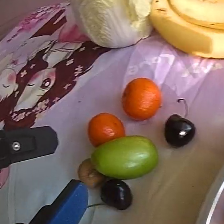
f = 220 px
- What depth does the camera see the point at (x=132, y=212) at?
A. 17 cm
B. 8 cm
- A. 17 cm
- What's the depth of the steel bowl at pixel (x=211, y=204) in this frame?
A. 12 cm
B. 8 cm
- A. 12 cm
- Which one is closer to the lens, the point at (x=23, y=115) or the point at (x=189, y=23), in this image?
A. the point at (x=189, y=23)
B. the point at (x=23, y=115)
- A. the point at (x=189, y=23)
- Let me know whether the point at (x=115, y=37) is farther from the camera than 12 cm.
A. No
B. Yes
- B. Yes
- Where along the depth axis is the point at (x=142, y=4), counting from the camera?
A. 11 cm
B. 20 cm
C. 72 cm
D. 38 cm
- B. 20 cm
